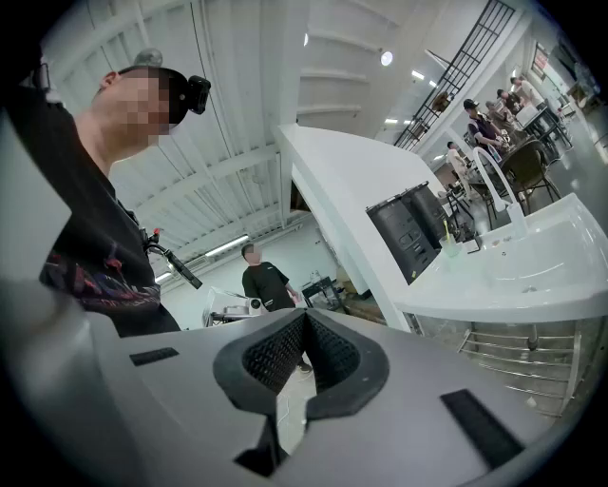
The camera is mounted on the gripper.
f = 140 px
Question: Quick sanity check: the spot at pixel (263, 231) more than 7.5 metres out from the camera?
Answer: Nope.

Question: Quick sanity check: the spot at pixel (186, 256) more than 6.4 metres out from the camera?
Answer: Nope.

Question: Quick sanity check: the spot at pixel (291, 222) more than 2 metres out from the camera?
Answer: Yep.

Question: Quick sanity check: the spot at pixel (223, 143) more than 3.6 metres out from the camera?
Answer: Nope.

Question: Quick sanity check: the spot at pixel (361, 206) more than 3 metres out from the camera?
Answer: Nope.

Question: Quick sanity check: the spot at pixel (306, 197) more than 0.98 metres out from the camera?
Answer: Yep.

